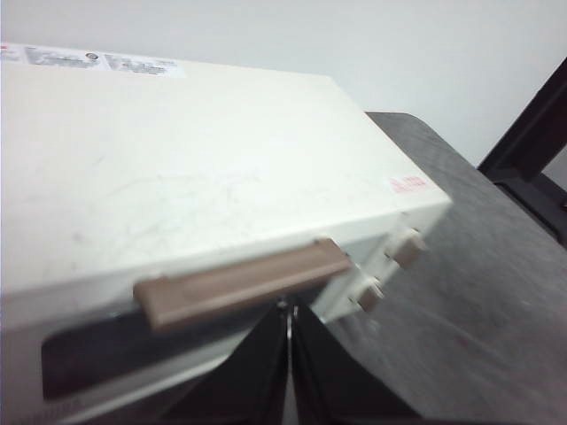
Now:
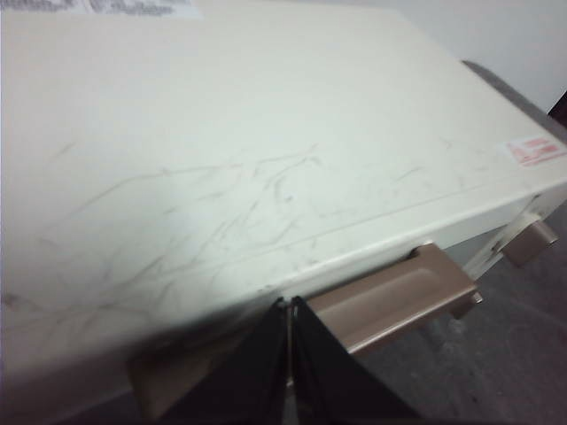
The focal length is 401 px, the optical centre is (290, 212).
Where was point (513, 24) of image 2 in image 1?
[446, 88]
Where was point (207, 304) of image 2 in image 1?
[183, 250]
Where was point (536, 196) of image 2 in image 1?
[403, 213]
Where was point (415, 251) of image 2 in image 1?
[318, 241]
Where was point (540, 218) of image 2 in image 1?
[418, 233]
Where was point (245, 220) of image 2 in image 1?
[207, 209]
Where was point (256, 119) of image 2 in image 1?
[219, 150]
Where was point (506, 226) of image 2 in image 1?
[390, 235]
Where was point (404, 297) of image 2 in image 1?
[302, 264]
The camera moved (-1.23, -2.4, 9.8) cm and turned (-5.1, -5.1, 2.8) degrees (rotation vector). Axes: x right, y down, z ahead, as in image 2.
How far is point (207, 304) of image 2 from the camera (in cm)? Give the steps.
In image 1: (183, 250)
Lens distortion: small
Without the rotation = (183, 250) rotated by (5.1, 5.1, -2.8) degrees = (222, 218)
Parallax in y = 218 − 304 = -86 px
Pixels from centre = 218 − 212 = 6 px
Depth = (focal length × move down − pixels from centre × move ahead) ÷ parallax = (401 × (-2.4) − 6 × 9.8) ÷ (-86) = (-962.4 − 58.8) ÷ (-86) = -1021.2 ÷ (-86) = 11.9 cm
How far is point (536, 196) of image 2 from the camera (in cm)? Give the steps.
In image 1: (403, 213)
Lens distortion: small
Without the rotation = (403, 213) rotated by (5.1, 5.1, -2.8) degrees = (442, 170)
Parallax in x = 442 − 536 = -94 px
Pixels from centre = 442 − 290 = 152 px
Depth = (focal length × move right − pixels from centre × move ahead) ÷ parallax = (401 × (-1.23) − 152 × 9.8) ÷ (-94) = (-493.23 − 1489.6) ÷ (-94) = -1982.83 ÷ (-94) = 21.1 cm
